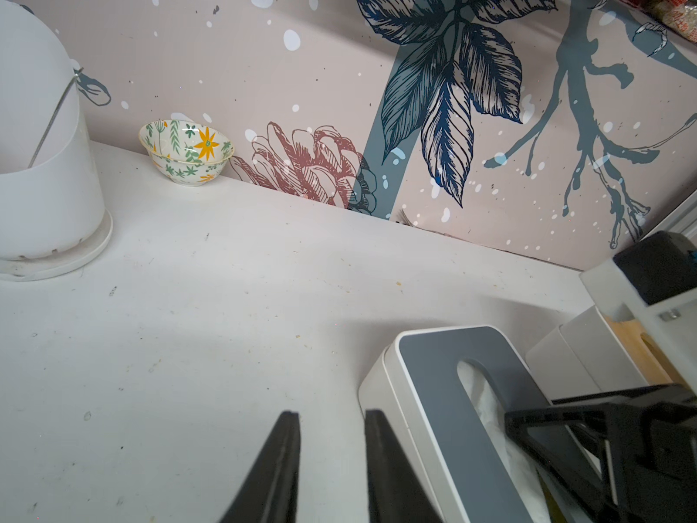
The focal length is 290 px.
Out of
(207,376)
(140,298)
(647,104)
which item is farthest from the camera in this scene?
(647,104)

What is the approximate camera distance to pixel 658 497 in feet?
0.451

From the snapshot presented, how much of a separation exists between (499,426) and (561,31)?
1.725ft

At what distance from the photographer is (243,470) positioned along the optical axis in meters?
0.211

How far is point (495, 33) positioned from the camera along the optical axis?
43.4cm

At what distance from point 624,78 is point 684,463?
595 millimetres

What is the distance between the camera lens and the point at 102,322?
0.247m

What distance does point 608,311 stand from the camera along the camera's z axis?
17.8 centimetres

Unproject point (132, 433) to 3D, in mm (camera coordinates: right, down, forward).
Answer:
(-153, 114, 203)

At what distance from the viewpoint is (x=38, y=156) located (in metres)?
0.228

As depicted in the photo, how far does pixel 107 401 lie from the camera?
21.0 cm

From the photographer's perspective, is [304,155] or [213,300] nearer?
[213,300]

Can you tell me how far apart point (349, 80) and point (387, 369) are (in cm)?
40.3

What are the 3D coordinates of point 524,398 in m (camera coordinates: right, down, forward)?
(0.134, 0.098, 0.233)

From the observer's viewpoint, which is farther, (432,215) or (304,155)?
(432,215)

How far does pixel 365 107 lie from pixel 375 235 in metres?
0.193

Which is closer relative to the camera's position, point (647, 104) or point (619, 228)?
point (647, 104)

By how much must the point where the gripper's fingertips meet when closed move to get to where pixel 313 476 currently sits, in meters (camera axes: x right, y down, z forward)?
(-0.022, 0.103, 0.127)

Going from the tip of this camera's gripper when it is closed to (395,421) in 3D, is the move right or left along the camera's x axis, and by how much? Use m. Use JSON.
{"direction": "right", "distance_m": 0.038}

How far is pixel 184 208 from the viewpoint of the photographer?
38.5cm

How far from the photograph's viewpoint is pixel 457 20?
419 mm

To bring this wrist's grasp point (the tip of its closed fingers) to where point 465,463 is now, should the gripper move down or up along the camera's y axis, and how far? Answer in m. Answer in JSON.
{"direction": "down", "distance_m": 0.067}

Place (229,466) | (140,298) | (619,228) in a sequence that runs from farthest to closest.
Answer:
(619,228), (140,298), (229,466)

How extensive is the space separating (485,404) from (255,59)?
0.480 m

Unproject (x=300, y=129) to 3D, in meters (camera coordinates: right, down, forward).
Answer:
(-0.080, -0.205, 0.477)

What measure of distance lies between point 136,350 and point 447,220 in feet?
1.808

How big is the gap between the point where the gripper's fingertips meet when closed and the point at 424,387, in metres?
0.131
